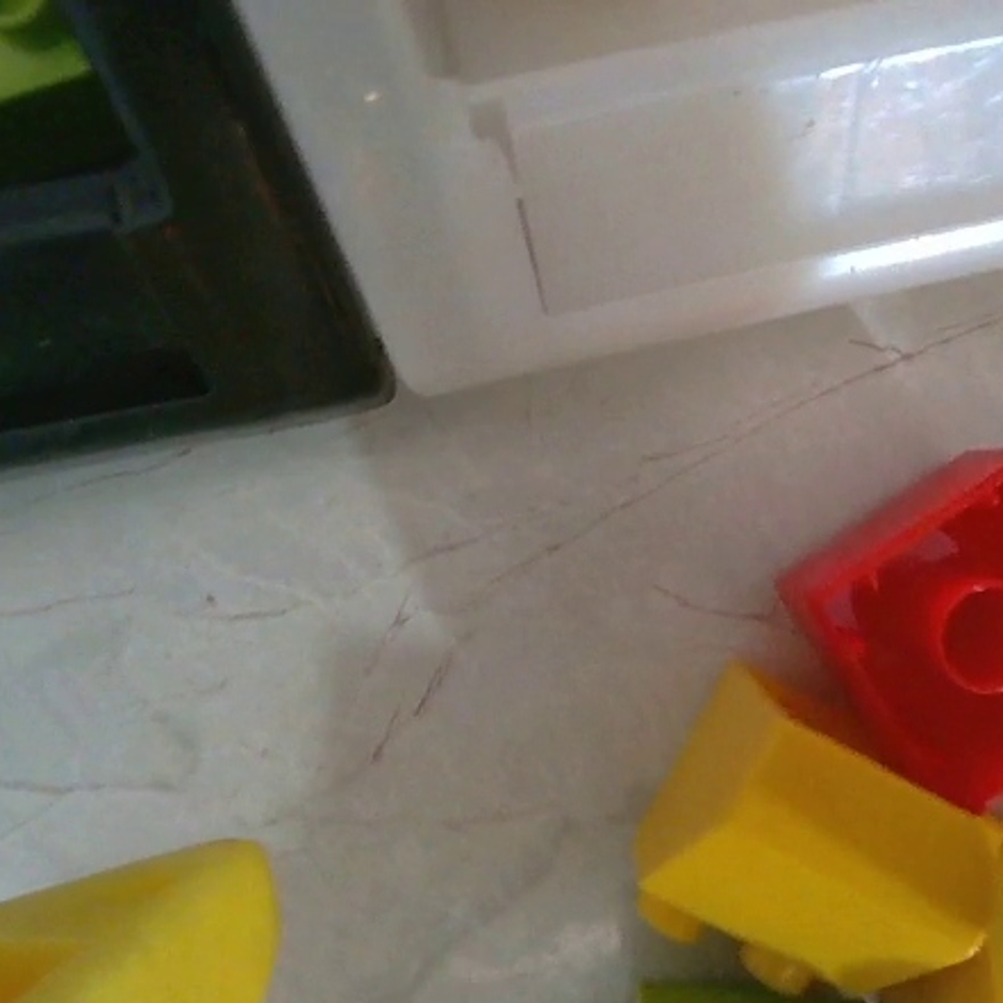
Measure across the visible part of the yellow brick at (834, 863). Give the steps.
Real size ≈ 4.1 cm
Endpoints: (667, 781), (981, 937)
Apparent size = sqrt((981 - 667)^2 + (937 - 781)^2) = 351 px
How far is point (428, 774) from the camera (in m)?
0.121
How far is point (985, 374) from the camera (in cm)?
12.0
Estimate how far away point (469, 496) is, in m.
0.118
